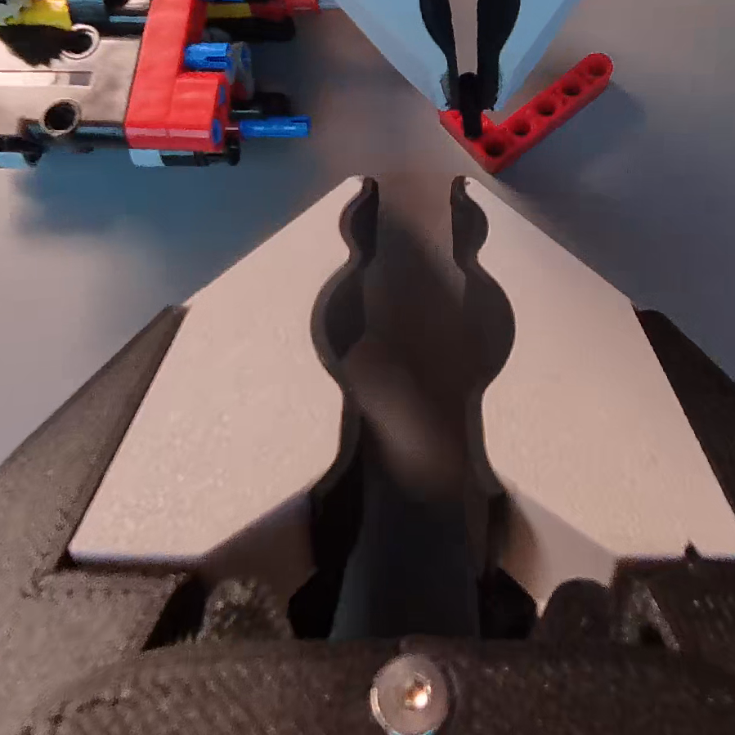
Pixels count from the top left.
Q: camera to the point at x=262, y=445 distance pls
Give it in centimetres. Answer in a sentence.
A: The camera is 7.9 centimeters from the point at x=262, y=445.
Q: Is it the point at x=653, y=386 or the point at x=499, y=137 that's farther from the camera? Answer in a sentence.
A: That would be the point at x=499, y=137.
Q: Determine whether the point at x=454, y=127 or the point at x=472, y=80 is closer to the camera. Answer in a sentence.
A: The point at x=472, y=80 is closer to the camera.
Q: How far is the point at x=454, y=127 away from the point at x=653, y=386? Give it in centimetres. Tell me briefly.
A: Looks like 9.1 centimeters.
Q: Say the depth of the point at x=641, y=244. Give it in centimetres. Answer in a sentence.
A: I'd say 14.5 centimeters.
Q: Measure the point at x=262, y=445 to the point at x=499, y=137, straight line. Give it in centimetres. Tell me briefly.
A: Just about 10.3 centimeters.
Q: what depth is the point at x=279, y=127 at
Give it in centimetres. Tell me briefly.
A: About 14.6 centimeters.
